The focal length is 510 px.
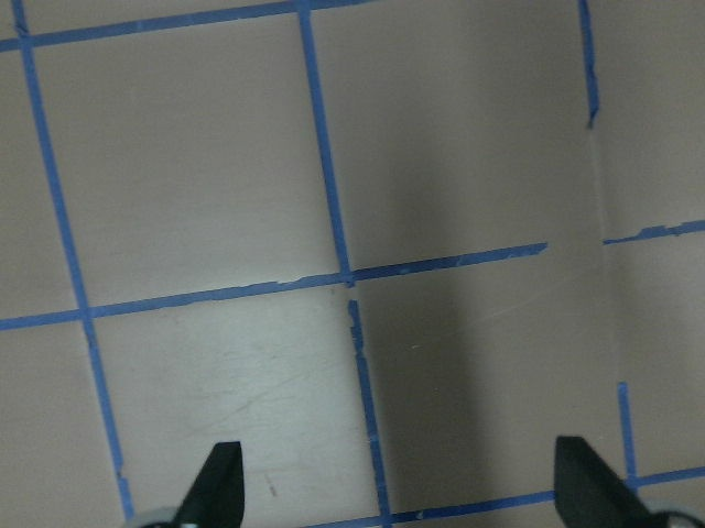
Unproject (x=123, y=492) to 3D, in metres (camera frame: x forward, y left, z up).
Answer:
(0.480, 0.218, -0.213)

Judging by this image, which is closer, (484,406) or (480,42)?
(480,42)

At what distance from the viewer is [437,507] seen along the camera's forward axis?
19.32 inches

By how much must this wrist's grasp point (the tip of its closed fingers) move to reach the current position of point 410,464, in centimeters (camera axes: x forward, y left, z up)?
(32.5, -4.0, -13.2)

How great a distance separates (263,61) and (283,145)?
7.3 cm

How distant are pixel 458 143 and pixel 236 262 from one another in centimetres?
22.5

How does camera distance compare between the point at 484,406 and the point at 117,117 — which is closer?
the point at 117,117

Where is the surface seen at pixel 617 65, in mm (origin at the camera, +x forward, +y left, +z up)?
(451, -232, 178)

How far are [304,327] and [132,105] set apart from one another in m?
0.246

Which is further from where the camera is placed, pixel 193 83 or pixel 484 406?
pixel 484 406

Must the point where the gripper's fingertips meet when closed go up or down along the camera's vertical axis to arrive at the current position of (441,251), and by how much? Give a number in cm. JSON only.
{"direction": "up", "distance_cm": 7.1}

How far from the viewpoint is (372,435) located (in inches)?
18.94

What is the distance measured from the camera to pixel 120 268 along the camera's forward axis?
17.98 inches

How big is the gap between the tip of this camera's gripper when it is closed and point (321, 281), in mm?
310

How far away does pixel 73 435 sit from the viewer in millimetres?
472

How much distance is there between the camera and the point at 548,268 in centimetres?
46.9

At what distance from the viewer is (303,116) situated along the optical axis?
447 millimetres

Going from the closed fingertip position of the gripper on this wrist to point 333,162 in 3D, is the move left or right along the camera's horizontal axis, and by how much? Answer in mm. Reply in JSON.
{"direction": "left", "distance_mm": 32}

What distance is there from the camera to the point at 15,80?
0.435m

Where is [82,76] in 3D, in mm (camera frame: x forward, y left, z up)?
(437, 235, 163)

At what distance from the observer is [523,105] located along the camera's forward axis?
45.2 cm

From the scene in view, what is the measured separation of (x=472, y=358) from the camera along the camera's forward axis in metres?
0.476

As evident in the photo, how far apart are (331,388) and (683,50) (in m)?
0.440

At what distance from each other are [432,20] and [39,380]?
47.7cm

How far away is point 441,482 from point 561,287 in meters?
0.217
